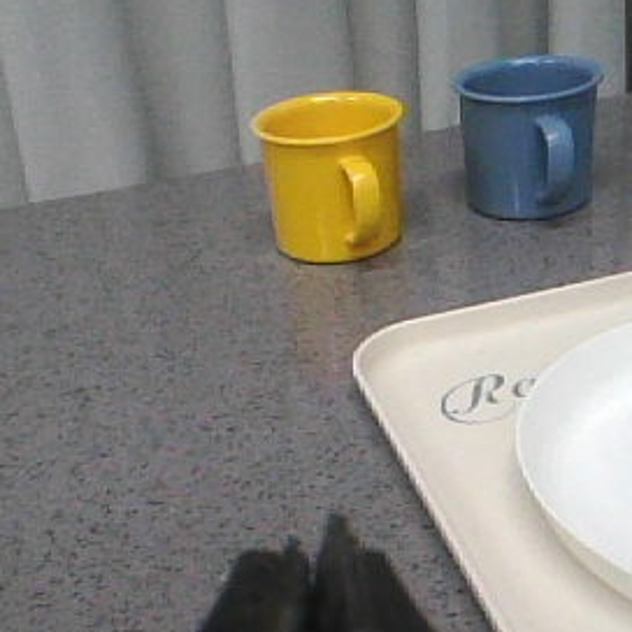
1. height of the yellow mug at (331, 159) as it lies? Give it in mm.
Roughly 69 mm
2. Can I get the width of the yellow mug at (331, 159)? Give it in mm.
Roughly 69 mm
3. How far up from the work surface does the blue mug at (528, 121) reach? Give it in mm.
Roughly 69 mm
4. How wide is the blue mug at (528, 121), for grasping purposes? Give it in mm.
Roughly 67 mm
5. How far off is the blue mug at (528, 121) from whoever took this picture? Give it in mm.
Roughly 584 mm
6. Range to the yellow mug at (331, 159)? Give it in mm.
Roughly 559 mm
